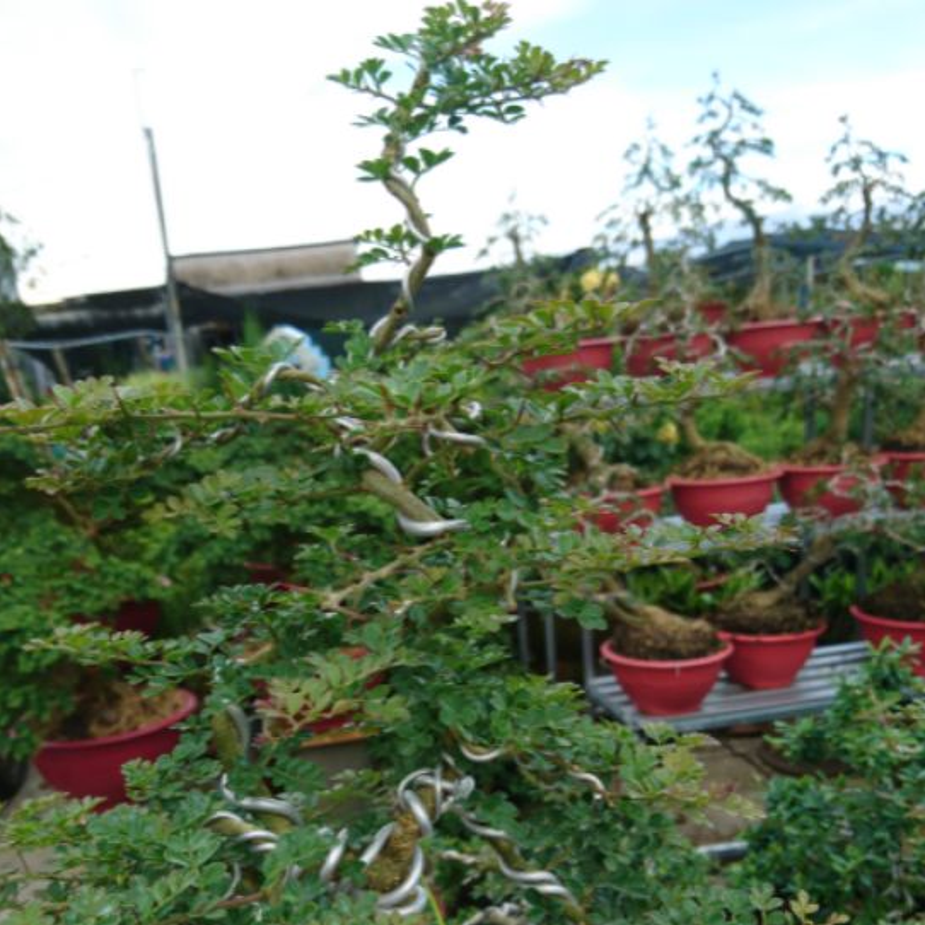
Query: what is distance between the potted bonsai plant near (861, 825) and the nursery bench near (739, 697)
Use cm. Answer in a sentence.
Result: I'd say 95 centimeters.
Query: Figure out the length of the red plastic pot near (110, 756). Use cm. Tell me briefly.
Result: Probably 31 centimeters.
